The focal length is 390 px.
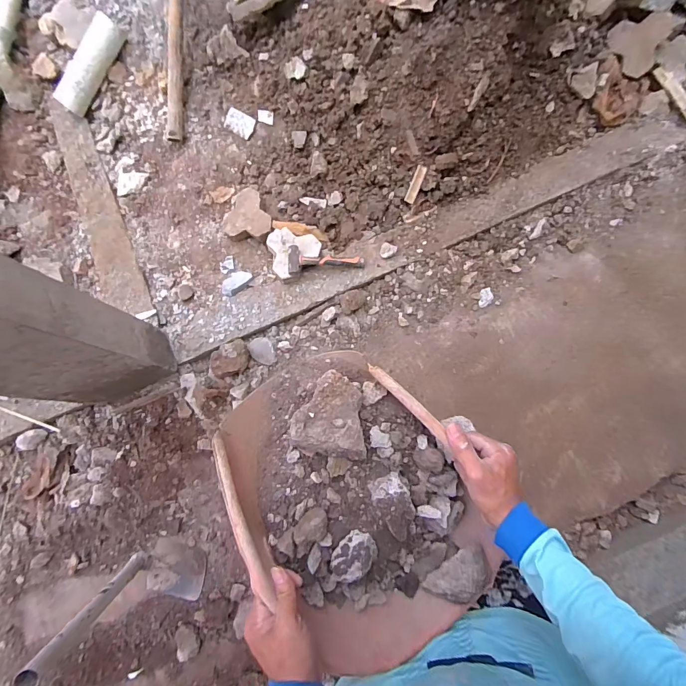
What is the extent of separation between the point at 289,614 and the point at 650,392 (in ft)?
4.868

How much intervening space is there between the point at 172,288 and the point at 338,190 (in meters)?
0.766

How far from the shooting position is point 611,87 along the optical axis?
1.517m

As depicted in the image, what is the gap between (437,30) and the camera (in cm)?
126.4

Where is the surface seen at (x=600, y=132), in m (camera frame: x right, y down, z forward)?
(1.007, -0.822, 1.522)

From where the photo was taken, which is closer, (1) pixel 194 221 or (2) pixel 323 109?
(2) pixel 323 109

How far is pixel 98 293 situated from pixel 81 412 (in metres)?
0.480

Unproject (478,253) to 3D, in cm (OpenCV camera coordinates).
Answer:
(51.1, -33.7, 146.8)

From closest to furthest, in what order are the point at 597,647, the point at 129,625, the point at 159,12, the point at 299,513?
the point at 597,647 < the point at 299,513 < the point at 129,625 < the point at 159,12

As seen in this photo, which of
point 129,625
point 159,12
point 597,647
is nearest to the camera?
point 597,647

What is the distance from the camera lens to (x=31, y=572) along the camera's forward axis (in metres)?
1.427

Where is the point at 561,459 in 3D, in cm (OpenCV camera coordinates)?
(73.9, 39.6, 132.2)

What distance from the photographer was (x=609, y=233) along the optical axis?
1.473 meters

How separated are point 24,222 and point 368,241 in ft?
5.037

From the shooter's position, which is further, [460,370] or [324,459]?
[460,370]

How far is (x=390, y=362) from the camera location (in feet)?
4.721

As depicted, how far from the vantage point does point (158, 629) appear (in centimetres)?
133.3

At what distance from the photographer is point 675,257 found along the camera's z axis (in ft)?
4.728

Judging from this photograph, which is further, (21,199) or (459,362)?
(21,199)

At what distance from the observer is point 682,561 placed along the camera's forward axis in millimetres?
1179

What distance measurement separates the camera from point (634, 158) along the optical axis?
1.475 metres

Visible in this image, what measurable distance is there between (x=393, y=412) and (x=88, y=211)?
1.771 m

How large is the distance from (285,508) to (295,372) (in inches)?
7.47
